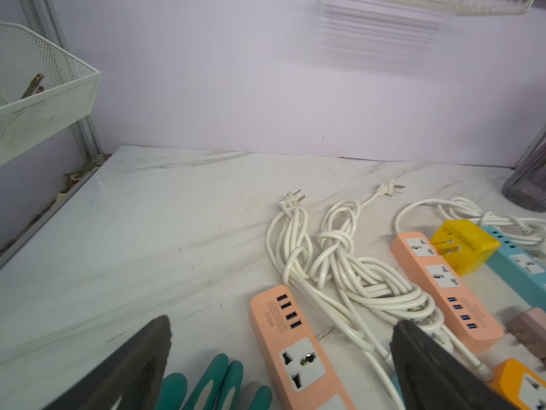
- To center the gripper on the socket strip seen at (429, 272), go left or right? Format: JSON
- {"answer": "right"}
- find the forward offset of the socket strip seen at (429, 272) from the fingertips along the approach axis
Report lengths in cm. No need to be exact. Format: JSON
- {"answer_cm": 19}
